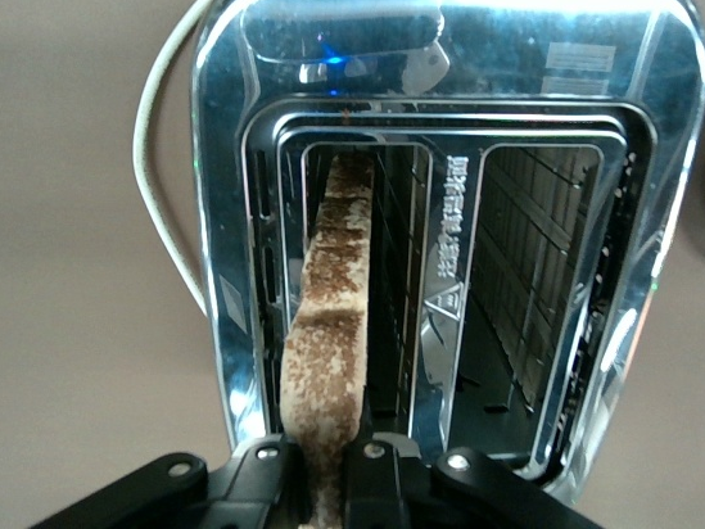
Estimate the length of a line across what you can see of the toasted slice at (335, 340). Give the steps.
Physical size: about 2.1 cm
Edges: (285, 339), (366, 342)
Size in pixels = sqrt((366 - 285)^2 + (342 - 339)^2) = 81 px
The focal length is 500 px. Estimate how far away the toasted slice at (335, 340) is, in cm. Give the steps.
Distance from the camera = focal length * physical size / size in pixels = 500 * 2.1 / 81 = 13.0 cm
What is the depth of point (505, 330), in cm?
23.0
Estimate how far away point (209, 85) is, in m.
0.132
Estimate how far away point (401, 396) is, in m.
0.188
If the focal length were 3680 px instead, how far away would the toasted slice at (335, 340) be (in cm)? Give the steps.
Distance from the camera = focal length * physical size / size in pixels = 3680 * 2.1 / 81 = 95.4 cm
